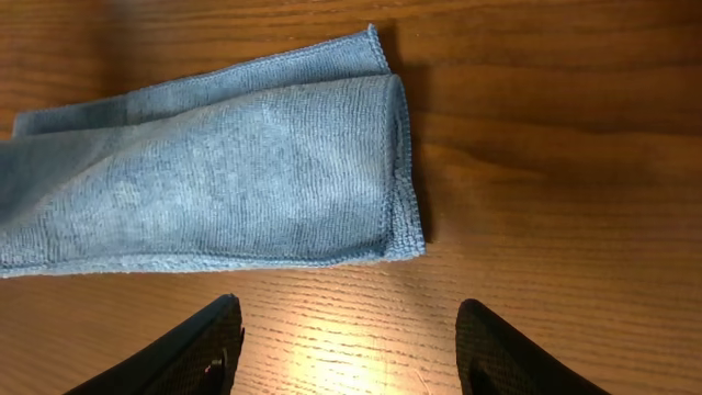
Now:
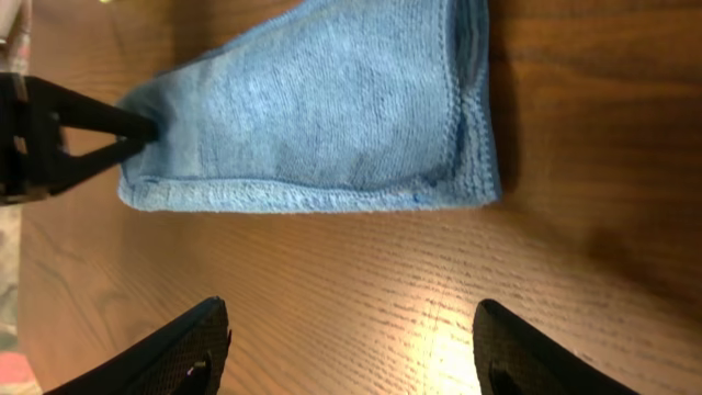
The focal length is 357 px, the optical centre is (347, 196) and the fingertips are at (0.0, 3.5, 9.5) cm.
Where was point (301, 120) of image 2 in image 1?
[219, 190]
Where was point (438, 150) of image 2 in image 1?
[375, 223]
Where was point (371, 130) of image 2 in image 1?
[307, 203]
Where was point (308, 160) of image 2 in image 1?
[235, 231]
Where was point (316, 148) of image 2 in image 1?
[243, 219]
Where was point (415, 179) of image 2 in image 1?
[363, 250]
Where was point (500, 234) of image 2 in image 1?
[427, 276]
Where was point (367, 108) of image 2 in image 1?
[302, 185]
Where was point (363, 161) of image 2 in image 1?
[302, 231]
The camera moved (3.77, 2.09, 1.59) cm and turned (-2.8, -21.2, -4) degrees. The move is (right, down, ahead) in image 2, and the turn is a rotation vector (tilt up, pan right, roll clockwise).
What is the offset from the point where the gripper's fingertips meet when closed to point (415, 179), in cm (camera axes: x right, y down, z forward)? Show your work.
Match in image 1: (363, 250)
Lens distortion: small
Corrected for the turn = (363, 250) rotated by (2.8, 21.2, 4) degrees = (500, 242)
Parallax in x = 500 - 415 = 85 px
Pixels from centre = 500 - 347 = 153 px
Depth = (focal length * move right - pixels from centre * move ahead) / parallax = (357 * 3.77 - 153 * 1.59) / 85 = (1345.89 - 243.27) / 85 = 1102.62 / 85 = 13.0 cm
Right of the camera = (x - centre x) * depth / focal length = (415 - 347) * 13.0 / 357 = 2.5 cm
Down from the camera = (y - centre y) * depth / focal length = (179 - 196) * 13.0 / 357 = -0.6 cm
Offset = (right, down, depth) - fingertips = (2.5, -0.6, 13.0) - (0.0, 3.5, 9.5) = (2.5, -4.1, 3.5) cm
Would the fingertips close on that exact spot? no
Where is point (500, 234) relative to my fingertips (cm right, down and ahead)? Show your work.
Match in image 1: (427, 276)
Lens distortion: small
Corrected for the turn = (427, 276) rotated by (2.8, 21.2, 4) degrees = (578, 281)
Parallax in x = 578 - 500 = 78 px
Pixels from centre = 578 - 347 = 231 px
Depth = (focal length * move right - pixels from centre * move ahead) / parallax = (357 * 3.77 - 231 * 1.59) / 78 = (1345.89 - 367.29) / 78 = 978.6 / 78 = 12.5 cm
Right of the camera = (x - centre x) * depth / focal length = (500 - 347) * 12.5 / 357 = 5.4 cm
Down from the camera = (y - centre y) * depth / focal length = (234 - 196) * 12.5 / 357 = 1.3 cm
Offset = (right, down, depth) - fingertips = (5.4, 1.3, 12.5) - (0.0, 3.5, 9.5) = (5.4, -2.2, 3.0) cm
Would the fingertips close on that exact spot? no
